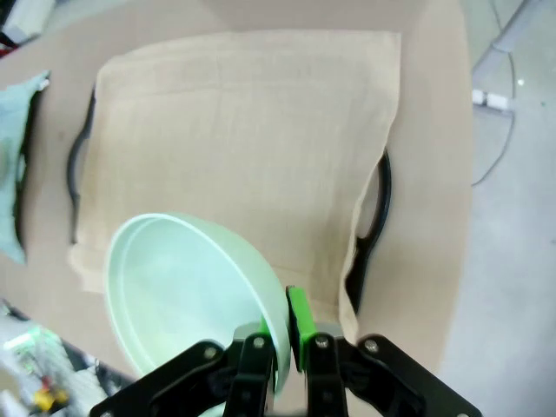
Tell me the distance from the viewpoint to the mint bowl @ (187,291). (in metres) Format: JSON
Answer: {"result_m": 0.174}
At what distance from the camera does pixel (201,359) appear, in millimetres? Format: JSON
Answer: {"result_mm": 95}
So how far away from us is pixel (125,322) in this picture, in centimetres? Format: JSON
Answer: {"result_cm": 17.5}
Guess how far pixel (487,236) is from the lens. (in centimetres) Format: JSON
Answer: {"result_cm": 107.1}
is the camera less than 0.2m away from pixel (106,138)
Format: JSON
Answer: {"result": false}
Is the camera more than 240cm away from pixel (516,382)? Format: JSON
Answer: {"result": false}
